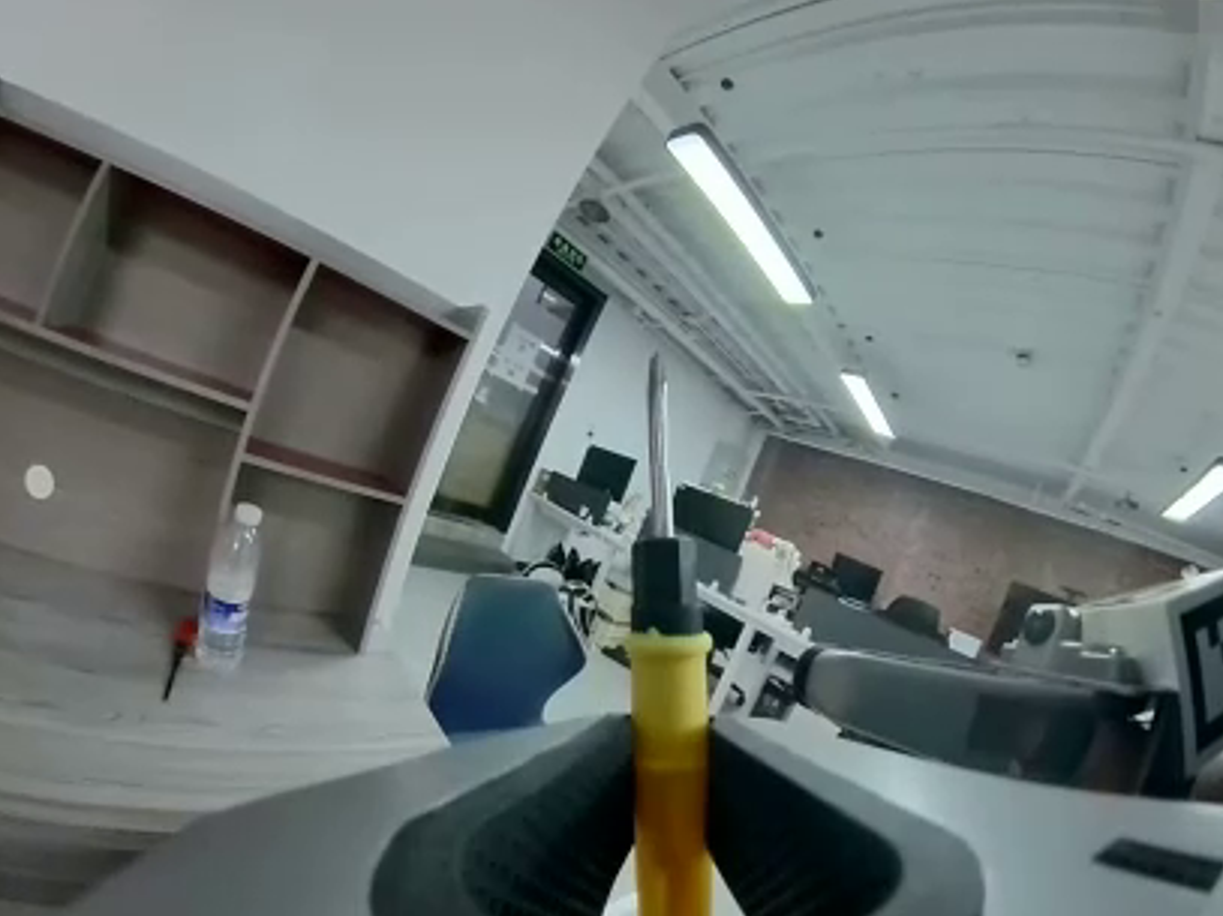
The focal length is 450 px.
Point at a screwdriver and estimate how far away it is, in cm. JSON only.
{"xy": [668, 785], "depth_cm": 10.4}
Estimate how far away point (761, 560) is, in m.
2.52
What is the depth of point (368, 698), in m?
0.55
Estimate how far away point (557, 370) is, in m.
3.69
